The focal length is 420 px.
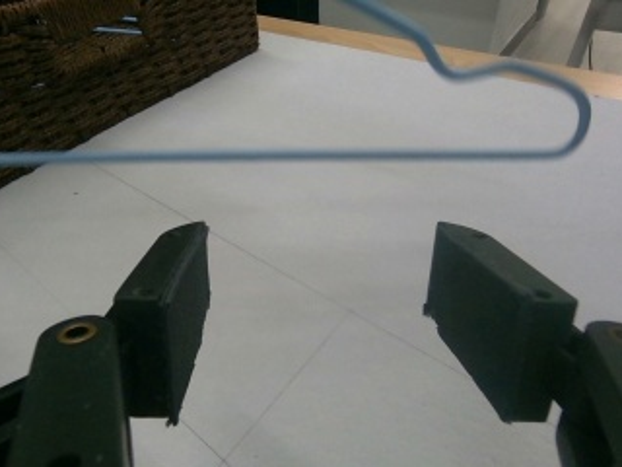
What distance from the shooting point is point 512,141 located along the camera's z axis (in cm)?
32.6

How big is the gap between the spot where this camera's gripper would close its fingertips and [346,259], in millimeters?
136

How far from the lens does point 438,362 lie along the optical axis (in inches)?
7.82

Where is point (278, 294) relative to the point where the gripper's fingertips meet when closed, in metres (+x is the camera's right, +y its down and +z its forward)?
(-0.019, 0.027, 0.118)

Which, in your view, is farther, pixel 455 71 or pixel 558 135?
pixel 455 71

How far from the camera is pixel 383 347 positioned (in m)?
0.206

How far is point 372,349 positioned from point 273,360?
0.048m

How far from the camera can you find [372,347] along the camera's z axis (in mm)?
206

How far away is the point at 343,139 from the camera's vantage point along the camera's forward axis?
34.0cm

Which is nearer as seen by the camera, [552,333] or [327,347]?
[552,333]

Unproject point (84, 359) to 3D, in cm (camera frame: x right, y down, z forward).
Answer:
(-3.3, 1.8, 5.9)

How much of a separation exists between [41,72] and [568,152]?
386 mm

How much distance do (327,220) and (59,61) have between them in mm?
242

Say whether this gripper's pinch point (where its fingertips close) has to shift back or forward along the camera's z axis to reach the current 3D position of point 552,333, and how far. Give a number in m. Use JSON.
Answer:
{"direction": "back", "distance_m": 0.041}

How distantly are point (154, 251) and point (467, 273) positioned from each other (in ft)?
0.210

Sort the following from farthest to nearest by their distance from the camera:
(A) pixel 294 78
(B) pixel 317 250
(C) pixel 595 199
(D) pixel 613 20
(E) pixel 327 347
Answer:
(D) pixel 613 20 > (A) pixel 294 78 > (C) pixel 595 199 > (B) pixel 317 250 > (E) pixel 327 347

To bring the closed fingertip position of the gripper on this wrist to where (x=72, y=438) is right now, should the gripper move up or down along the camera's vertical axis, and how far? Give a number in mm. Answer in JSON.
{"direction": "down", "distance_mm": 17}

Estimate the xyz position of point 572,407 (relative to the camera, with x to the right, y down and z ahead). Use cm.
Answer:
(4.0, 2.7, 6.8)

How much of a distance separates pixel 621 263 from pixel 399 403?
0.149 meters

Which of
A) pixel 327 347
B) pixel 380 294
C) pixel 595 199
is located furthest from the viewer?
pixel 595 199

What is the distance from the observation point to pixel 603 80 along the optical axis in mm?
426

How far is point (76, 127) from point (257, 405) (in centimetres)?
29.0

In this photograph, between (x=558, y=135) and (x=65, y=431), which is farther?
(x=558, y=135)

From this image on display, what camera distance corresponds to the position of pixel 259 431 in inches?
7.02

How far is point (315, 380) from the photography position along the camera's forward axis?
0.194 m

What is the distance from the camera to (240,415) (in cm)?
18.3

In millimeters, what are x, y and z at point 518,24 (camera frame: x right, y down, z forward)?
(867, -881, 1831)
